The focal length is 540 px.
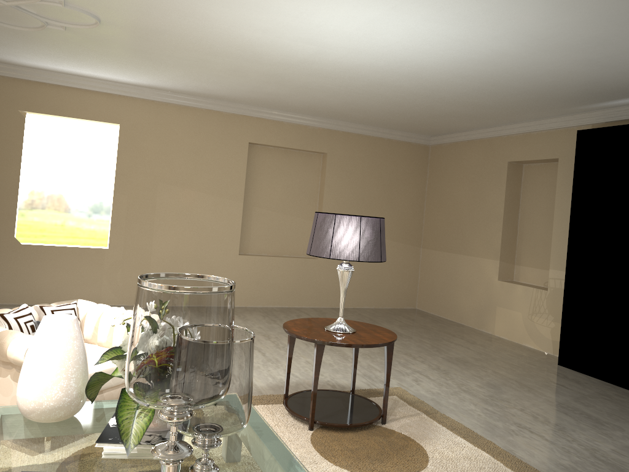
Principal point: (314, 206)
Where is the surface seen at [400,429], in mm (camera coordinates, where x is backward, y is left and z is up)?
(-3047, -483, -1249)

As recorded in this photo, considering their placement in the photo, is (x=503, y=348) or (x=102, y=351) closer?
(x=102, y=351)

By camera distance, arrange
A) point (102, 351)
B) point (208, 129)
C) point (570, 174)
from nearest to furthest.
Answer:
1. point (102, 351)
2. point (570, 174)
3. point (208, 129)

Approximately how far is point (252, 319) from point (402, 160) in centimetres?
301

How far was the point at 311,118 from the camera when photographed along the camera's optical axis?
6706 millimetres

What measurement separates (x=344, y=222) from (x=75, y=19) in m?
2.41

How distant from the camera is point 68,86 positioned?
562 cm

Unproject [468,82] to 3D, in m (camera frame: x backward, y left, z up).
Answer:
(-4.49, -1.28, 1.02)

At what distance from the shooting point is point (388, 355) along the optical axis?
310cm

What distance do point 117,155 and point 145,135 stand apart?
373 millimetres

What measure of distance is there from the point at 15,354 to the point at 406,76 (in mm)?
3428

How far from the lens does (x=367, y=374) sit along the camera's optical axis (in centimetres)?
411

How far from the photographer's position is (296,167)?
6826 millimetres

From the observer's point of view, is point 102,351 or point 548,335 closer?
point 102,351

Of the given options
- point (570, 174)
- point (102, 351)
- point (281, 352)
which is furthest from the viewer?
point (570, 174)

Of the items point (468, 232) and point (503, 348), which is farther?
point (468, 232)

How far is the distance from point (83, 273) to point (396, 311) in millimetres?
3780

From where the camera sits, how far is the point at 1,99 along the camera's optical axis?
538cm

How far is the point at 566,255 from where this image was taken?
528 centimetres

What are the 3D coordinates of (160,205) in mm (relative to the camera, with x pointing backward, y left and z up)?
(-6024, 1711, 14)

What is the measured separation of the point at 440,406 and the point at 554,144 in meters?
3.21

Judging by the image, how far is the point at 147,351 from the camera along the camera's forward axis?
3.96 ft

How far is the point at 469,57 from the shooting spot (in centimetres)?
382
